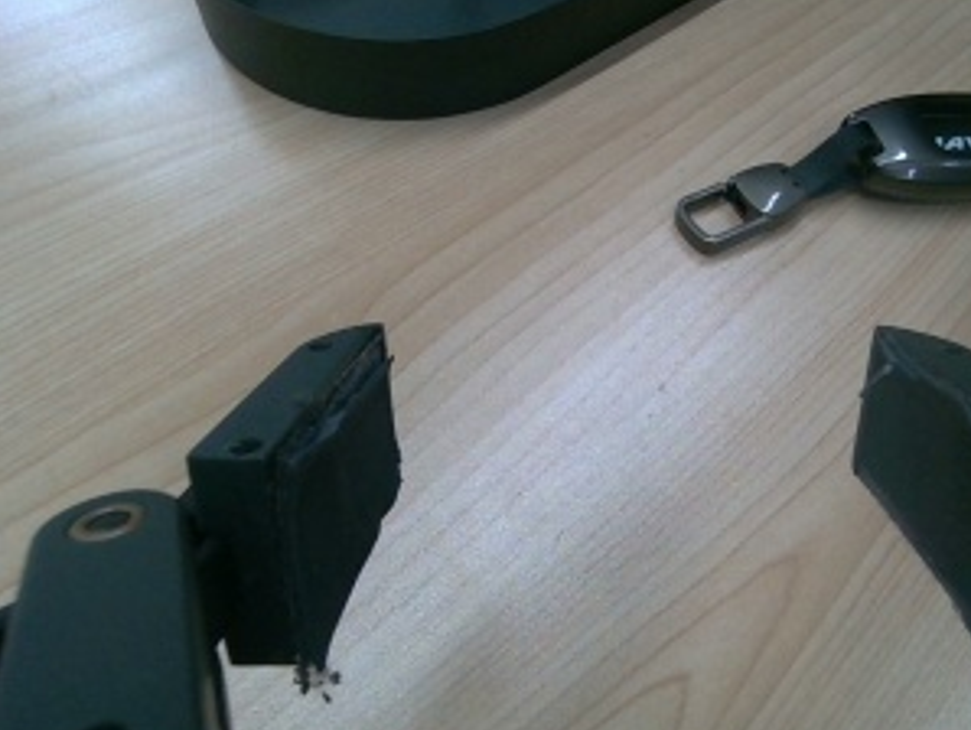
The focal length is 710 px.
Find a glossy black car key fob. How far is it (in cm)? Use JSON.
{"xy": [936, 145], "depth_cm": 22.7}
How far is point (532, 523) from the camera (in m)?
0.170
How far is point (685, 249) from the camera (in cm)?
21.8
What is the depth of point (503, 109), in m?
0.243
